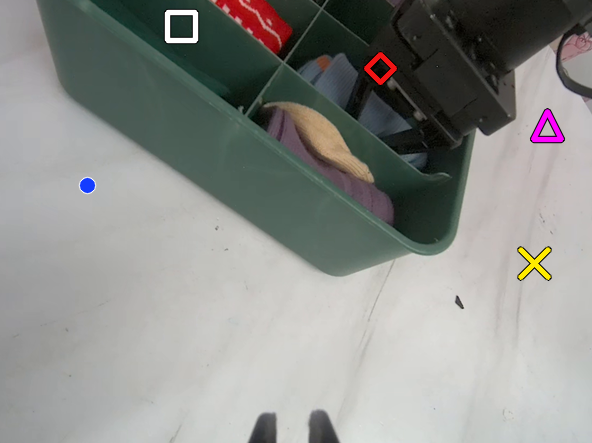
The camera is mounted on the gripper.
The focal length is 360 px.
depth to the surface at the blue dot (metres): 0.201
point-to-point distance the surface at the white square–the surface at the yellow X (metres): 0.359
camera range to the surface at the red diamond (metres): 0.190
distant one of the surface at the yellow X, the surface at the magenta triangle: surface at the magenta triangle
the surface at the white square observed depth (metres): 0.210
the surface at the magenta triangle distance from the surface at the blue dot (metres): 0.518
